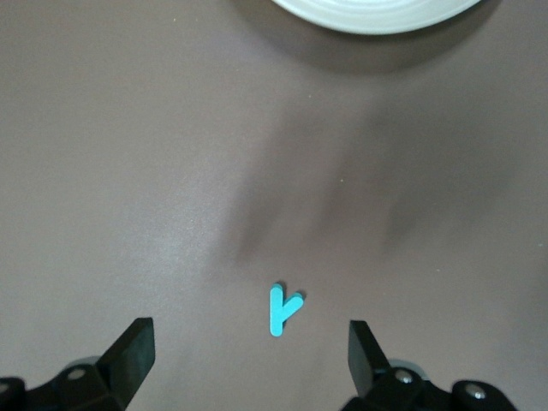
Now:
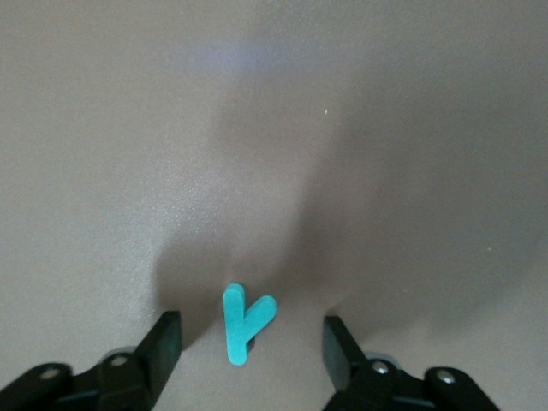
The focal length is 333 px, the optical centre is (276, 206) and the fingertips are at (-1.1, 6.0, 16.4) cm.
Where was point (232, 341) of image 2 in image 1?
[274, 321]
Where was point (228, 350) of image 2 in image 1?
[271, 327]
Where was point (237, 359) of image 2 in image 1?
[276, 332]
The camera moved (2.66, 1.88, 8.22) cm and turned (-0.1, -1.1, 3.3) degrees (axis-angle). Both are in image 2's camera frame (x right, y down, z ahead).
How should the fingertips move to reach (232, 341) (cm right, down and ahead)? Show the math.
In image 1: (274, 321)
Lens distortion: small
Corrected for the turn = (274, 321) rotated by (0.1, 1.1, -3.3) degrees = (287, 320)
Disparity in x = 287 − 232 = 55 px
Pixels from centre = 287 − 276 = 11 px
Depth = (focal length × move right − pixels from centre × move ahead) / disparity = (333 × 2.66 − 11 × 8.22) / 55 = (885.78 − 90.42) / 55 = 795.36 / 55 = 14.5 cm
Right of the camera = (x − centre x) × depth / focal length = (232 − 276) × 14.5 / 333 = -1.9 cm
Down from the camera = (y − centre y) × depth / focal length = (341 − 206) × 14.5 / 333 = 5.9 cm
From the fingertips = (right, down, depth) − fingertips = (-1.9, 5.9, 14.5) − (-1.1, 6.0, 16.4) = (-0.8, -0.1, -1.9) cm
Would closing now pinch that exact spot? yes
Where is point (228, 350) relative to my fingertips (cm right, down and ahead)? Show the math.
In image 1: (271, 327)
Lens distortion: small
Corrected for the turn = (271, 327) rotated by (0.1, 1.1, -3.3) degrees = (284, 326)
Disparity in x = 284 − 228 = 56 px
Pixels from centre = 284 − 276 = 8 px
Depth = (focal length × move right − pixels from centre × move ahead) / disparity = (333 × 2.66 − 8 × 8.22) / 56 = (885.78 − 65.76) / 56 = 820.02 / 56 = 14.6 cm
Right of the camera = (x − centre x) × depth / focal length = (228 − 276) × 14.6 / 333 = -2.1 cm
Down from the camera = (y − centre y) × depth / focal length = (350 − 206) × 14.6 / 333 = 6.3 cm
From the fingertips = (right, down, depth) − fingertips = (-2.1, 6.3, 14.6) − (-1.1, 6.0, 16.4) = (-1.0, 0.3, -1.8) cm
Would closing now pinch that exact spot? yes
